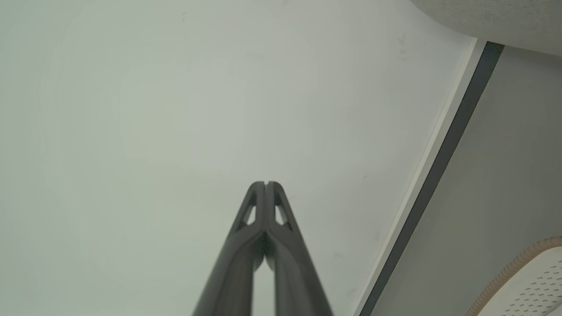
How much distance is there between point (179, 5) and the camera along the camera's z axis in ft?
1.475

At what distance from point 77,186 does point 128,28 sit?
15.04 inches

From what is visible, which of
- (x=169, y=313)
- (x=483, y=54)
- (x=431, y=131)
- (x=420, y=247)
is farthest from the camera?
(x=169, y=313)

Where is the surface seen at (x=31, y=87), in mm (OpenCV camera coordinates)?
(-476, -135, 478)

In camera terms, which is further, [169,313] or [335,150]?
[169,313]

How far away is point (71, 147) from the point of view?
545 mm

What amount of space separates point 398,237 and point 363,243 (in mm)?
101

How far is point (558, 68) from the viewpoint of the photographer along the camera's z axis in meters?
0.439

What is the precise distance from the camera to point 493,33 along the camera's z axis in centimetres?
27.5

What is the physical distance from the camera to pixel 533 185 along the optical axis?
465 millimetres

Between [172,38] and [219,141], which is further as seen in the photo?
[219,141]

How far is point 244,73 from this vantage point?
515 mm

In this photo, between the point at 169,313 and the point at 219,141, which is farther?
the point at 169,313

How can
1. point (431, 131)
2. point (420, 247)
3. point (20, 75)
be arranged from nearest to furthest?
point (20, 75), point (431, 131), point (420, 247)

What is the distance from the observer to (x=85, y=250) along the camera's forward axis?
68.4 cm

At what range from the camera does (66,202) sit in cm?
60.6

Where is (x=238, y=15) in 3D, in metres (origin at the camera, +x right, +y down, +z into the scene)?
(-0.075, -0.246, 0.468)

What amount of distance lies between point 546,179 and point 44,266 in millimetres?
1180

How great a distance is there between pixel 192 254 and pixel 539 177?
2.570 feet

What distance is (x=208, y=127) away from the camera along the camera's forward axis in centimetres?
55.9

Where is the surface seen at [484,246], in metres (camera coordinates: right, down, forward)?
(0.417, 0.181, 0.546)

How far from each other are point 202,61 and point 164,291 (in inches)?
27.68

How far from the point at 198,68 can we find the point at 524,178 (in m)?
0.627
